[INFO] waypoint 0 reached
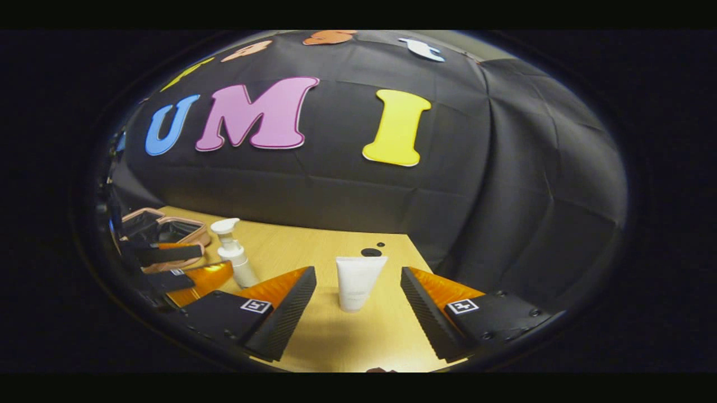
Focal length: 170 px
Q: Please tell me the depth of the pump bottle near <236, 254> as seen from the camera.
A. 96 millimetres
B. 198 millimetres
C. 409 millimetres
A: B. 198 millimetres
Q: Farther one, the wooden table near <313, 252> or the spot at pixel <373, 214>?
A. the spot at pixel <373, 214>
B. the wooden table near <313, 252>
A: A. the spot at pixel <373, 214>
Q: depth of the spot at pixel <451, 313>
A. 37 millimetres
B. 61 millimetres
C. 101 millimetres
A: B. 61 millimetres
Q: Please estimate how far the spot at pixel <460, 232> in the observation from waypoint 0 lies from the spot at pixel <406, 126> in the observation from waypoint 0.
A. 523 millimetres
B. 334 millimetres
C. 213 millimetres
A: A. 523 millimetres
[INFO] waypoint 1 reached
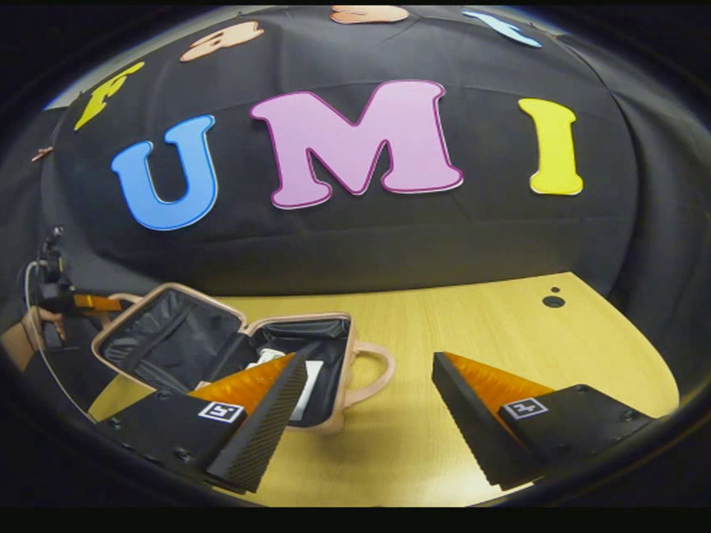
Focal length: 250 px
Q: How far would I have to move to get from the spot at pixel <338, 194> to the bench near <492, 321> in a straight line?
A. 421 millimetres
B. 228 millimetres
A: A. 421 millimetres
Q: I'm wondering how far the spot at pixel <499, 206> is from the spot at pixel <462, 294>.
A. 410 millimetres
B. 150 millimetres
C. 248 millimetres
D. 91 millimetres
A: C. 248 millimetres
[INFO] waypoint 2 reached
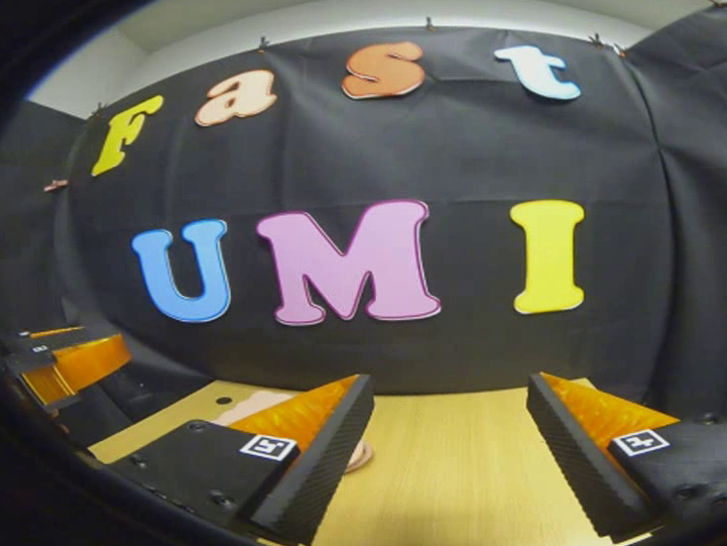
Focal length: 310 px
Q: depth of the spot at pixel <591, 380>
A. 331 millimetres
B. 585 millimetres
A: B. 585 millimetres
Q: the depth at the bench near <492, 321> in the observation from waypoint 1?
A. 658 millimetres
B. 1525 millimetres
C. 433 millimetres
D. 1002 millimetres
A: C. 433 millimetres
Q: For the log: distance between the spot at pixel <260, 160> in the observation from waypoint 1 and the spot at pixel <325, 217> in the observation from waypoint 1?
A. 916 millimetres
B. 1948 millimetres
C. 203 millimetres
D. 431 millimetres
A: C. 203 millimetres
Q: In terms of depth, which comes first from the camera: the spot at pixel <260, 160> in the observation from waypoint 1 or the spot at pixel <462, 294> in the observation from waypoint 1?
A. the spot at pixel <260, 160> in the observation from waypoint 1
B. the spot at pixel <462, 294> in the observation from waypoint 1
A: A. the spot at pixel <260, 160> in the observation from waypoint 1
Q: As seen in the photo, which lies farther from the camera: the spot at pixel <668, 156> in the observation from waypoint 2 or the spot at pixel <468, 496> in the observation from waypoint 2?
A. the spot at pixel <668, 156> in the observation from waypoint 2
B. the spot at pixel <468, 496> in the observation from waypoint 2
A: A. the spot at pixel <668, 156> in the observation from waypoint 2
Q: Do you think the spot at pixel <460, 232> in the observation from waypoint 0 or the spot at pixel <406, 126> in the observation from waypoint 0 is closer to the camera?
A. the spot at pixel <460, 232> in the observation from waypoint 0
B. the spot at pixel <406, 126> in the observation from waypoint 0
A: B. the spot at pixel <406, 126> in the observation from waypoint 0
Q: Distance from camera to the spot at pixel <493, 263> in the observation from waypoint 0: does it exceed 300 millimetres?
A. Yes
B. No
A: A. Yes
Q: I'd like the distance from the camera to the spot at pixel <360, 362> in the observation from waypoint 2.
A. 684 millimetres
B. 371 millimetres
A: A. 684 millimetres
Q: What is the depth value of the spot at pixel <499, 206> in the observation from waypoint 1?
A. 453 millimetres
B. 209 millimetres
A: A. 453 millimetres
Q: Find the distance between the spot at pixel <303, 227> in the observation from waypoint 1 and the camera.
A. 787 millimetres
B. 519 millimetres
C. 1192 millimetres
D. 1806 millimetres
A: B. 519 millimetres
